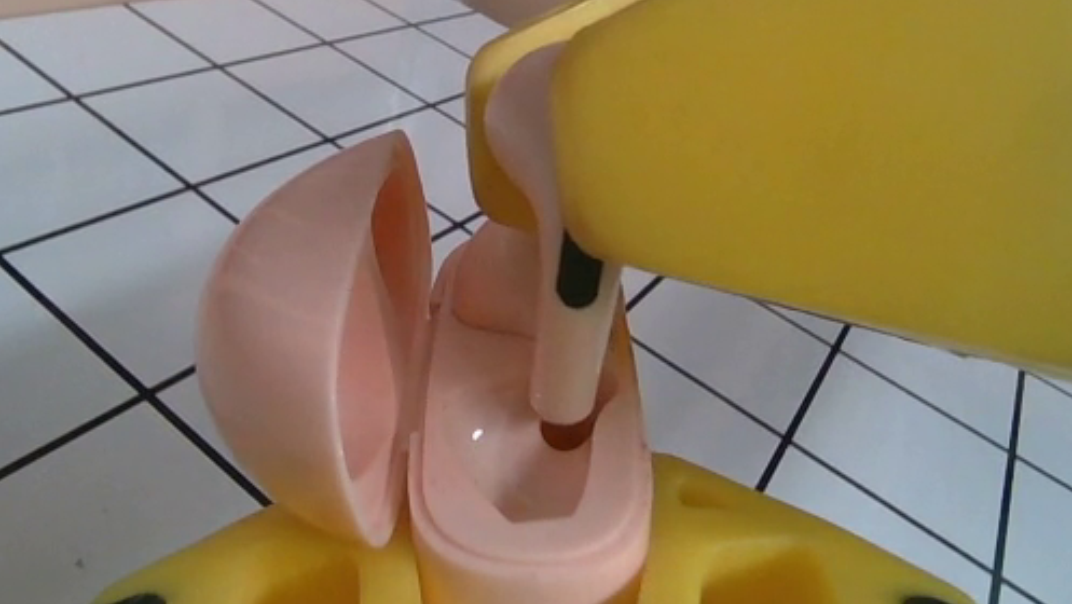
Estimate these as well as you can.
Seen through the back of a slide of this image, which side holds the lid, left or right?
Right
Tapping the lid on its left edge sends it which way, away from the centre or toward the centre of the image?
Toward the centre
